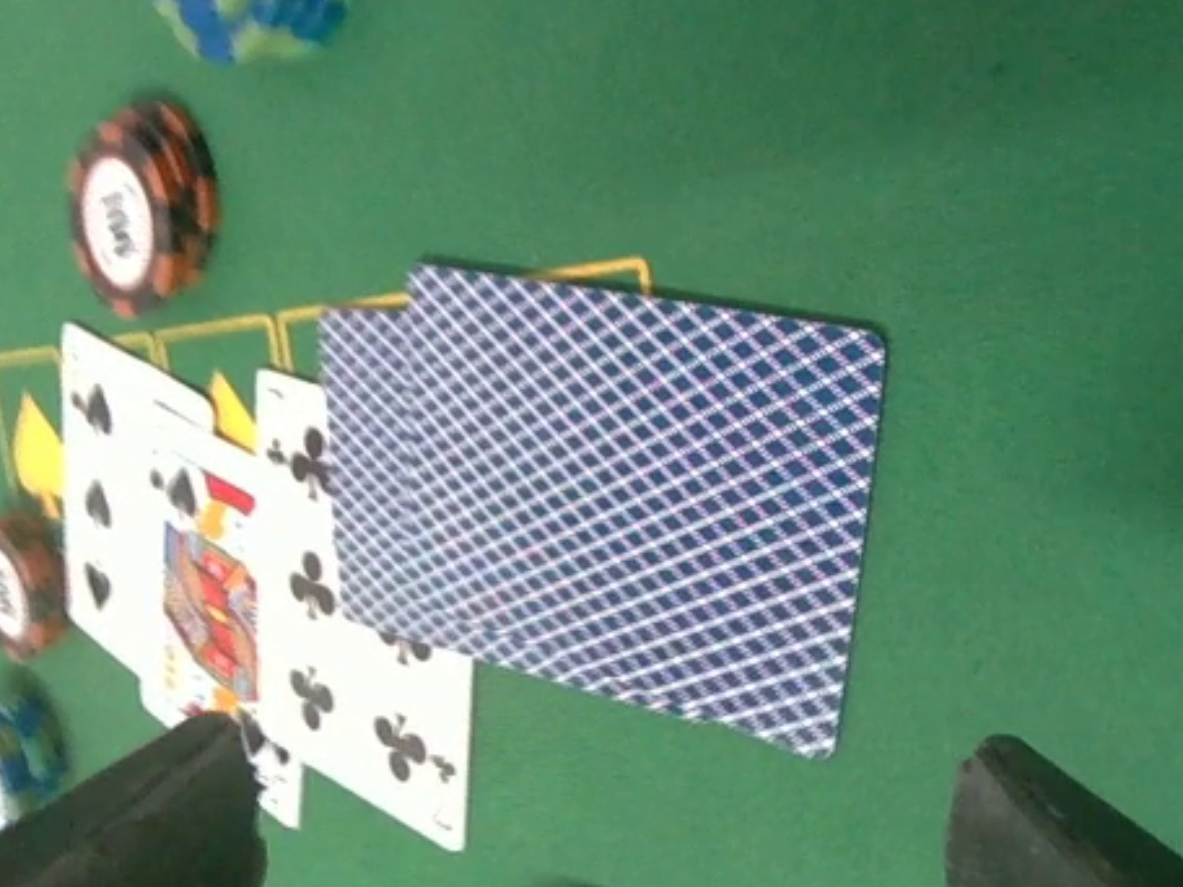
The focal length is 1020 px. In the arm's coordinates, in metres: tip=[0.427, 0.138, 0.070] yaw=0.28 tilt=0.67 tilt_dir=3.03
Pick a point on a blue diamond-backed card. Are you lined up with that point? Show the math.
Blue diamond-backed card: at (642, 470)
Going straight down, the gripper lands at: (849, 608)
Error right in the picture ~ -0.033 m
Error up in the picture ~ 0.014 m
Picture right, in the arm's axes = (cos(yaw), sin(yaw)) = (cos(0.28), sin(0.28)) = (0.961, 0.276)
Picture up, in the arm's axes = (-sin(yaw), cos(yaw)) = (-0.276, 0.961)
Move = error right * picture right + error up * picture up = -0.033 * (0.961, 0.276) + 0.014 * (-0.276, 0.961) = (-0.036, 0.004) m
New position = tip + move = (0.427, 0.138) + (-0.036, 0.004) = (0.391, 0.142) m
Distance to move = sqrt((-0.036)**2 + 0.004**2) = 0.036 m
Lined up (within 0.02 m)? 0.036 >= 0.02, so no
